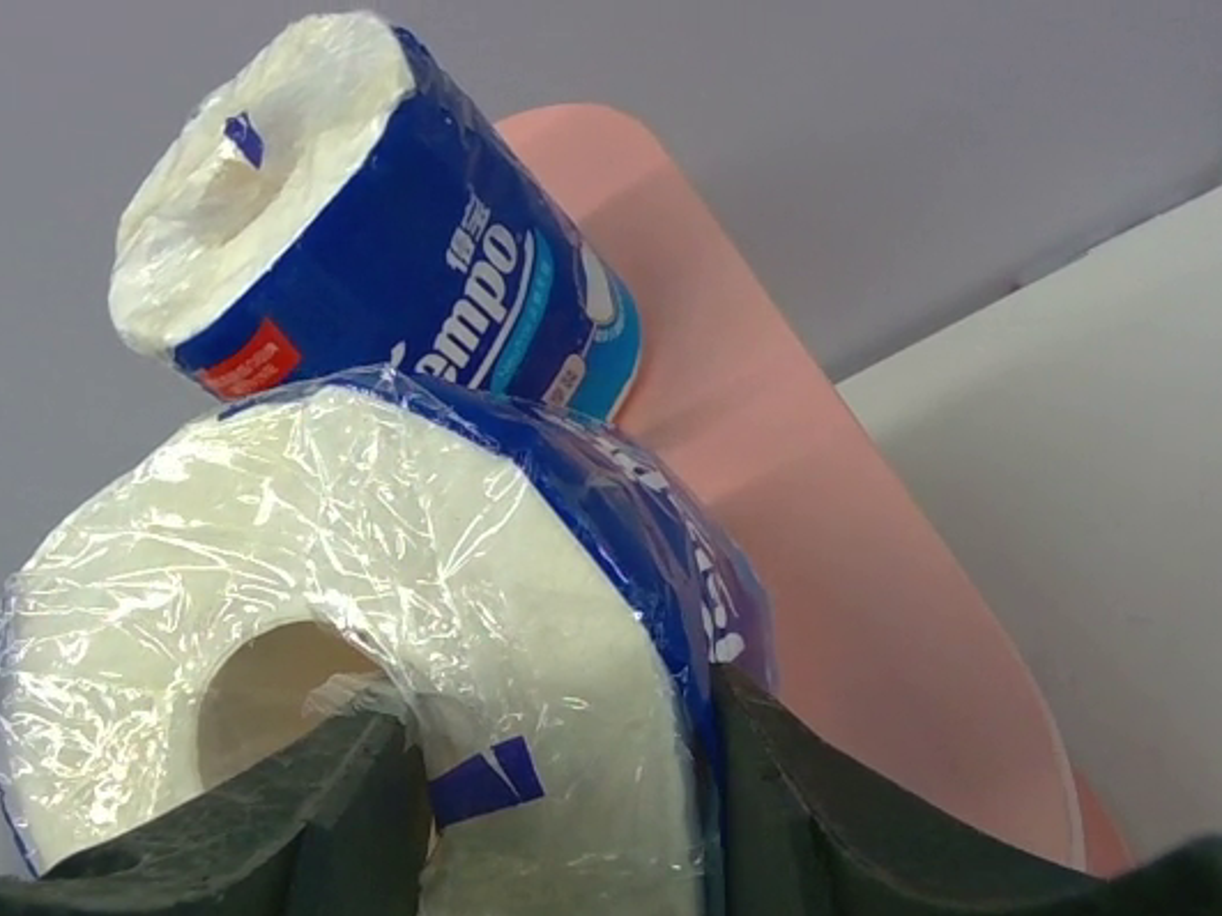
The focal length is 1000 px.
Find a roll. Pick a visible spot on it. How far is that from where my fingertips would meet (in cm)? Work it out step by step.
Where the fingertips would meet: at (563, 673), depth ≈ 14.9 cm
Roll: at (344, 235), depth ≈ 22.2 cm
Ahead = object depth − fingertip depth = 22.2 − 14.9 = 7.3 cm
Right of the fingertips ≈ -5.0 cm
Down from the fingertips ≈ -8.8 cm
Straight-line distance = √(ahead² + right² + down²) = √(7.3² + (-5.0)² + (-8.8)²) = 12.5 cm
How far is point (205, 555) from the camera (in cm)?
13.5
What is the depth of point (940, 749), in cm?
21.6
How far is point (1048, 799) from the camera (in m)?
0.200
